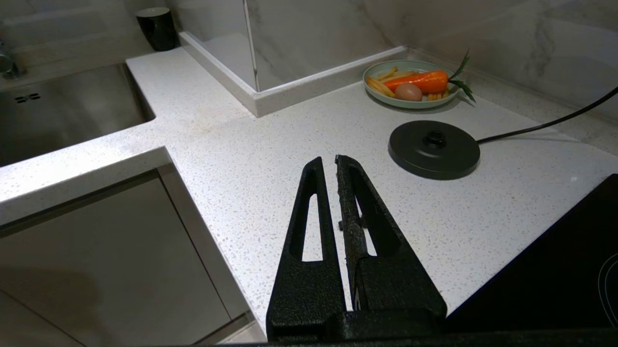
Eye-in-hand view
What's the distance between the cooktop at (555,270) and the counter at (241,159), in cm? Answer in a sentence.

They're about 42.4 cm apart.

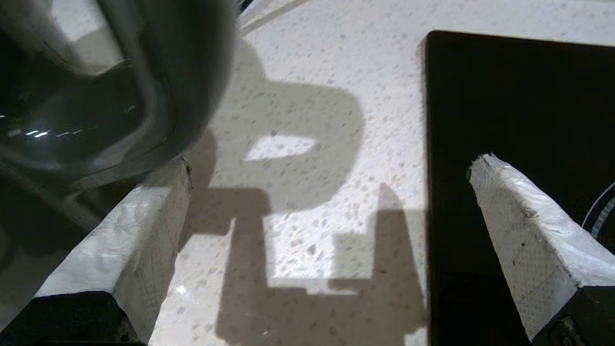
What's the distance between the spot at pixel (136,266) and the cooktop at (532,121), in cm? Answer in a sentence.

They're about 21.8 cm apart.

